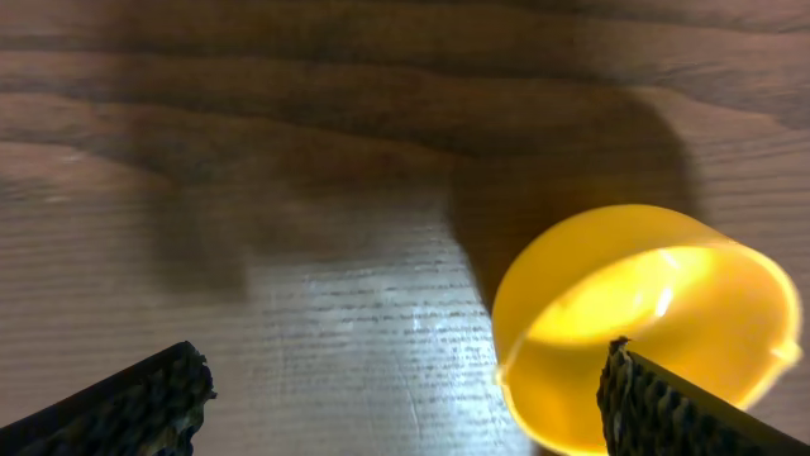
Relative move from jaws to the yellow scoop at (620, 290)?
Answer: right: 62 millimeters; up: 5 millimeters; forward: 27 millimeters
